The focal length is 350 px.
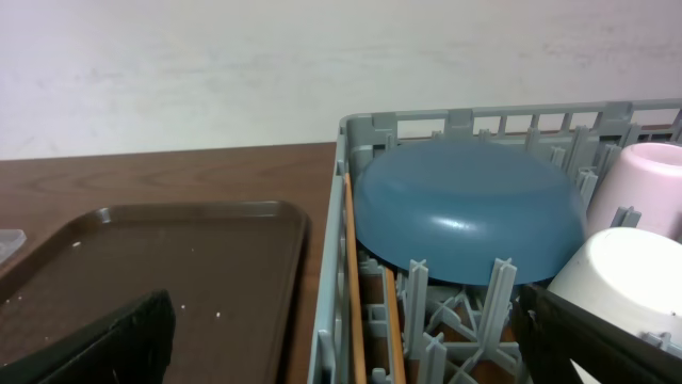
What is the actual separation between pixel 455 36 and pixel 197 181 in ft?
1.493

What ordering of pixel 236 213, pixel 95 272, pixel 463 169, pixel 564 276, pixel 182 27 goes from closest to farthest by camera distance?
pixel 564 276 → pixel 463 169 → pixel 95 272 → pixel 236 213 → pixel 182 27

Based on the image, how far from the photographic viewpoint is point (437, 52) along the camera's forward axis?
54.4 cm

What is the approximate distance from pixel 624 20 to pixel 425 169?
485 millimetres

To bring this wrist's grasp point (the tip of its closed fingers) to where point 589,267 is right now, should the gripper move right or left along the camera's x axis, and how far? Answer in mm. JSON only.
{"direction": "right", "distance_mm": 136}

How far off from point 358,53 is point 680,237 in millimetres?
443

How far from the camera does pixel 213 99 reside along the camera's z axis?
58.8 centimetres

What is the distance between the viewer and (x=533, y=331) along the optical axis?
86 mm

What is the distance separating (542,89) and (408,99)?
0.726ft

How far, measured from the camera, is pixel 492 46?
1.762 feet

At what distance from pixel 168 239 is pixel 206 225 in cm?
4.4

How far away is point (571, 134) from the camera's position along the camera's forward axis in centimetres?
43.3

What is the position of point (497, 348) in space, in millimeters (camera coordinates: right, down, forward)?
(112, 111, 242)

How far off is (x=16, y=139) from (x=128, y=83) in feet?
0.862

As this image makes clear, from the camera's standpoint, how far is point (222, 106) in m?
0.593

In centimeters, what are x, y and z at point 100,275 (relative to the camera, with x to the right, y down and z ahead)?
(-24.7, 8.9, 35.7)

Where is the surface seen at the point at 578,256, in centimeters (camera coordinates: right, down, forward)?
(14.0, 3.9, 20.0)

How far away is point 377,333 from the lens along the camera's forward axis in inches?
10.56

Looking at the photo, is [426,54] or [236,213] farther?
[426,54]

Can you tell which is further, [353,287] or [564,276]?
[353,287]

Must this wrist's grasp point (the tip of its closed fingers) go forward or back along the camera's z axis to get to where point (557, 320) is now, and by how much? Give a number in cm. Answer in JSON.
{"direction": "back", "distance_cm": 1.7}

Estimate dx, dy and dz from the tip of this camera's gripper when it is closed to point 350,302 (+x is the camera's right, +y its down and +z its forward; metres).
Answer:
(0.008, 0.041, 0.141)

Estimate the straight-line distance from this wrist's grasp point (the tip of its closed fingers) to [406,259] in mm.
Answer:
158

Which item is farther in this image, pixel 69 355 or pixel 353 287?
pixel 353 287

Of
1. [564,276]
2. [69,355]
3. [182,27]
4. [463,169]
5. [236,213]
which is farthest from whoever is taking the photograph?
[182,27]

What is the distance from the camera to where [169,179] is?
53.9 cm

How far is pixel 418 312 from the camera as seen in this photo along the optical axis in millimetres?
232
